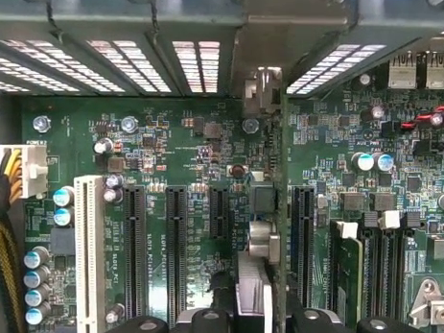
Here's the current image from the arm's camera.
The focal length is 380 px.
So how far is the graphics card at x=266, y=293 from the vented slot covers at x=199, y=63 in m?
0.075 metres.
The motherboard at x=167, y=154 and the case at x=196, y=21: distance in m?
0.112 metres.
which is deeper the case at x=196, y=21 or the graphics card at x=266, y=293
The graphics card.
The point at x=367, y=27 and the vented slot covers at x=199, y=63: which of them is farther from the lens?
The vented slot covers at x=199, y=63.
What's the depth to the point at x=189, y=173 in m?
0.186 metres.
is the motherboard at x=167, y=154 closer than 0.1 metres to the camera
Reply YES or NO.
NO.
